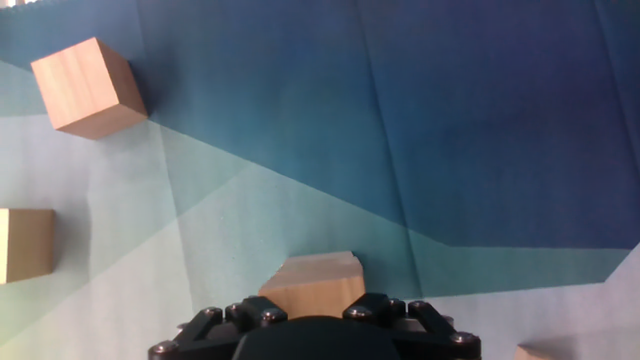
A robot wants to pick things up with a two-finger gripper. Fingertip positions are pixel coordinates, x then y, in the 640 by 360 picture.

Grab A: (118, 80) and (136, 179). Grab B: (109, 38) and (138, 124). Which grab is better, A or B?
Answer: B

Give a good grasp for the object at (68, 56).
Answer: [[71, 138], [120, 49]]

